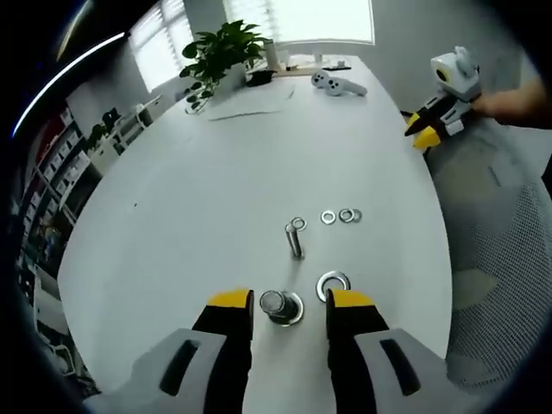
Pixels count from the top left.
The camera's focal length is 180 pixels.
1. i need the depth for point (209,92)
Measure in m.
Somewhere near 0.540 m.
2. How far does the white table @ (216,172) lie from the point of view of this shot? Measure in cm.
Maybe 31.5 cm.
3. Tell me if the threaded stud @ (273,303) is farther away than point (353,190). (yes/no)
No
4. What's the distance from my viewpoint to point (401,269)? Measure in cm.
Depth: 16.8 cm.
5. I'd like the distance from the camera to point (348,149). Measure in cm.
About 29.4 cm.
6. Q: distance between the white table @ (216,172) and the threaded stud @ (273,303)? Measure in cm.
roughly 26.8 cm
